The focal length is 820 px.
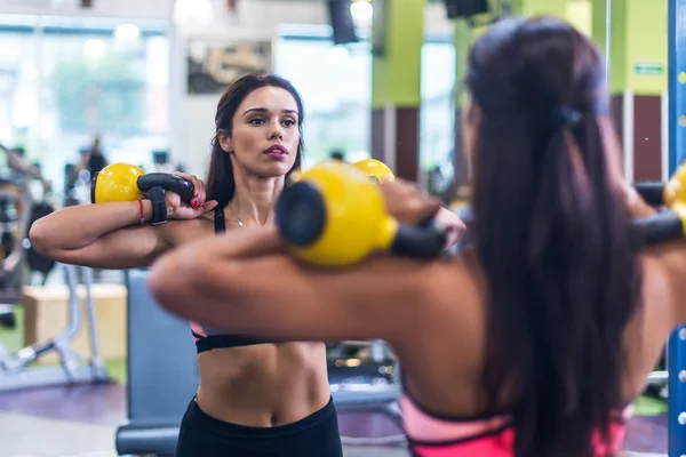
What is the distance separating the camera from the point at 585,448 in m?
1.09

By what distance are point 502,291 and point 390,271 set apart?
147 mm

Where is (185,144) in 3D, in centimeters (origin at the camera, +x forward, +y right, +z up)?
(1113, -212, 113)

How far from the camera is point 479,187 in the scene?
1070mm

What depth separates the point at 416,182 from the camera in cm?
1005

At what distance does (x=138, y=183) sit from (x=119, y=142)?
31.0 feet

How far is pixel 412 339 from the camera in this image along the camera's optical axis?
1.05 meters

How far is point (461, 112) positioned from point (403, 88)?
901 centimetres

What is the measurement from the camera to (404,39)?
33.1 ft

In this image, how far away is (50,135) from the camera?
1077 centimetres

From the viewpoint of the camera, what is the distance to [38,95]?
10711 millimetres

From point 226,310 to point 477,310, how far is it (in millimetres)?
318

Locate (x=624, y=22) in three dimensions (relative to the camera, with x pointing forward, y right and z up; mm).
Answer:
(7070, 2417, 1770)

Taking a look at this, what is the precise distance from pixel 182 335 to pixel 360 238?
3183 millimetres

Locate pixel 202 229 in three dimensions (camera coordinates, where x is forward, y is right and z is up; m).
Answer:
(2.07, -0.35, 0.00)

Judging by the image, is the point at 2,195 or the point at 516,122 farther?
the point at 2,195

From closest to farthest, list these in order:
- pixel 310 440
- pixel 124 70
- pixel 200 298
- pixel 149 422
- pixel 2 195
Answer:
pixel 200 298 → pixel 310 440 → pixel 149 422 → pixel 2 195 → pixel 124 70

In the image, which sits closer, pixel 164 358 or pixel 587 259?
pixel 587 259

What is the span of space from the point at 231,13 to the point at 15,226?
428 cm

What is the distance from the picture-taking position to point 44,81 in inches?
423

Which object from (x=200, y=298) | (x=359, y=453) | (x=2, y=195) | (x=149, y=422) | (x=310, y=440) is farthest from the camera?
(x=2, y=195)

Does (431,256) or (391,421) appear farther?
(391,421)

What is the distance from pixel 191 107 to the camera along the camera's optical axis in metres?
11.0
